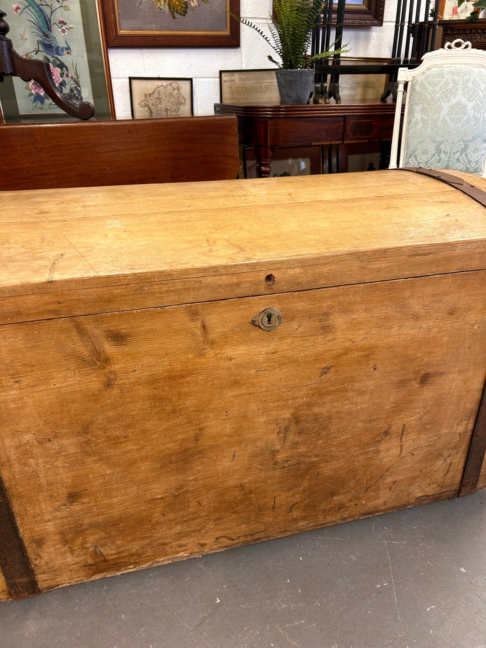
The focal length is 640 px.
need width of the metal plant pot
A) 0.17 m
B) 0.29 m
A
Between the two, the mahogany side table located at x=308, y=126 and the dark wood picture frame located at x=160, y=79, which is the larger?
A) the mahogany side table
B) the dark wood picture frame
A
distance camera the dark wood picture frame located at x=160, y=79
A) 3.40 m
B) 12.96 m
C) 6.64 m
A
